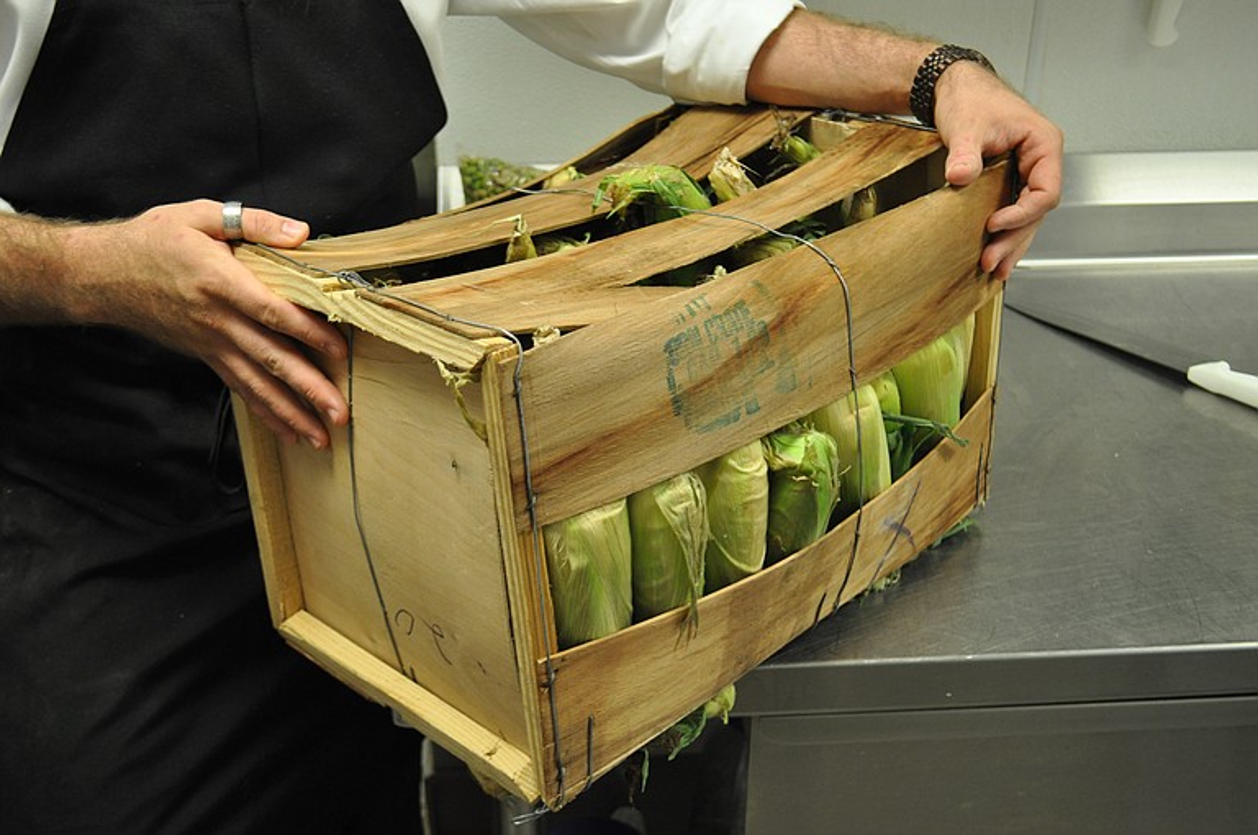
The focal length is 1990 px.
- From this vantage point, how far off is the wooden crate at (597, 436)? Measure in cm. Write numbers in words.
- one hundred thirty-four centimetres
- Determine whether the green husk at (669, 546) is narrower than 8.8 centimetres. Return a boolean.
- true
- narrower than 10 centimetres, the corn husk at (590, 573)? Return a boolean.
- true
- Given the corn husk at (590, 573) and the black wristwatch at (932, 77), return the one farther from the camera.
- the black wristwatch
